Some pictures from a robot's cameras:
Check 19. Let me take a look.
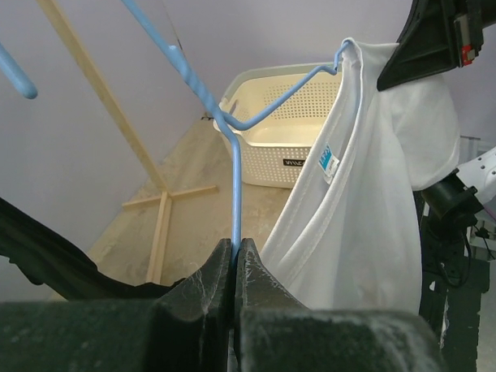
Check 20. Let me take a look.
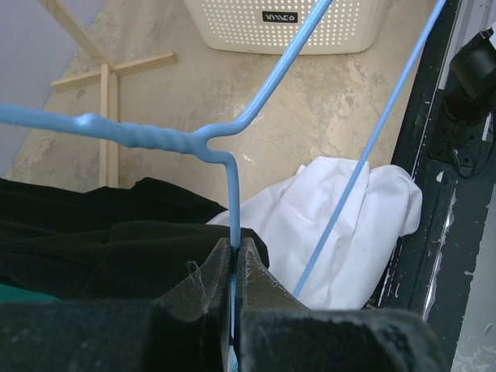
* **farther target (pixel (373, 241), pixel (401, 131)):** pixel (401, 131)
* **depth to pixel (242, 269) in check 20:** 10.2cm
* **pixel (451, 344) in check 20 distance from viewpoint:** 41.6cm
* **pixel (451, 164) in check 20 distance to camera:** 48.9cm
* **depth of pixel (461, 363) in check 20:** 40.8cm
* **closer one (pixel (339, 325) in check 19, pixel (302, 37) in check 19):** pixel (339, 325) in check 19
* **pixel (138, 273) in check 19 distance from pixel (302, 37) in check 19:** 70.2cm
